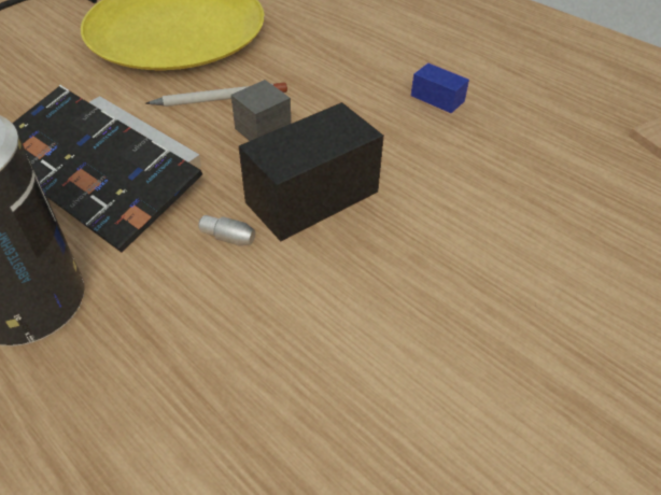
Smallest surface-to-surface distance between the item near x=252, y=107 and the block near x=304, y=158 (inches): 1.8
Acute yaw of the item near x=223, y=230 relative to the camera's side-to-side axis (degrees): 19
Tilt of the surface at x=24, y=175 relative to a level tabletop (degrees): 90
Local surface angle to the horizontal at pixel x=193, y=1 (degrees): 2
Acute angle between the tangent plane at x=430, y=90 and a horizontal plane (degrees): 90
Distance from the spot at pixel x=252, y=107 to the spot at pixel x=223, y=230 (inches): 4.4
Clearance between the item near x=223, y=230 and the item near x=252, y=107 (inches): 3.4
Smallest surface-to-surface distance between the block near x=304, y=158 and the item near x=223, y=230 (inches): 0.5
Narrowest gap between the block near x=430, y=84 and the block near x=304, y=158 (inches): 4.1
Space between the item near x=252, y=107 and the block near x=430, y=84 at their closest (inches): 4.4
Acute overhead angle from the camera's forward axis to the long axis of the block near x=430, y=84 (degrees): 53
